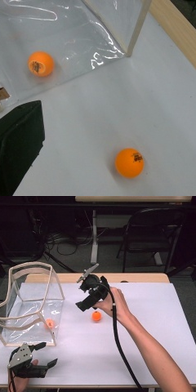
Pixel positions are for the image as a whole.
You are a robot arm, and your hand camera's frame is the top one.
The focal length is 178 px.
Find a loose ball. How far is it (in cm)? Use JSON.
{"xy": [129, 162], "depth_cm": 23.4}
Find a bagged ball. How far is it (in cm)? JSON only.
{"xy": [41, 64], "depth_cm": 27.5}
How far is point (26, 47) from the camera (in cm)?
31.9
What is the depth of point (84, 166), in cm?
25.7
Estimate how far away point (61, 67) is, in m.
0.313
